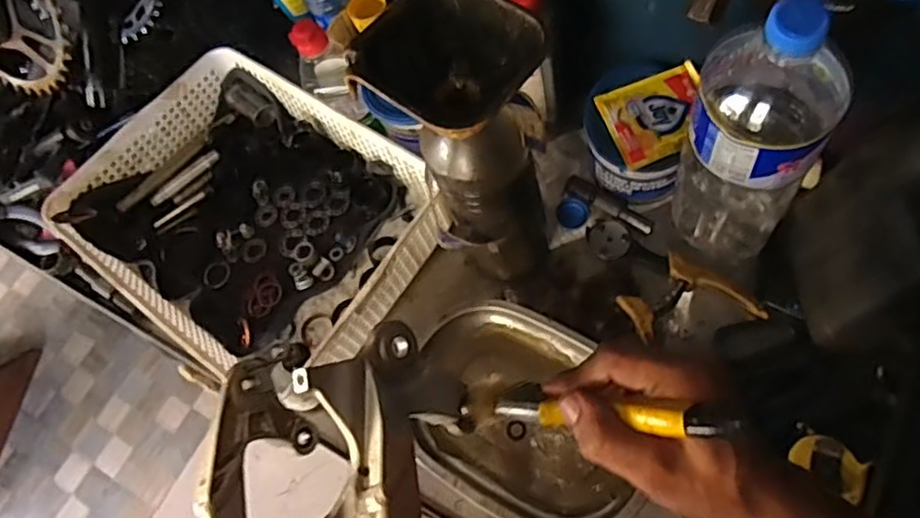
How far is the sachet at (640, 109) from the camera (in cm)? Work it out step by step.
Edge pixels: (600, 116), (700, 77)
Physical size ≈ 9.5 cm
Apparent size = √((700 − 600)² + (116 − 77)²) = 107 px
Focal length ≈ 640 px
Depth = focal length × physical size ÷ apparent size = 640 × 9.5 ÷ 107 = 56.8 cm
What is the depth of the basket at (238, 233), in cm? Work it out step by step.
Edge pixels: (132, 116), (368, 336)
Physical size ≈ 31.9 cm
Apparent size = √((368 − 132)² + (336 − 116)²) = 323 px
Depth = focal length × physical size ÷ apparent size = 640 × 31.9 ÷ 323 = 63.2 cm
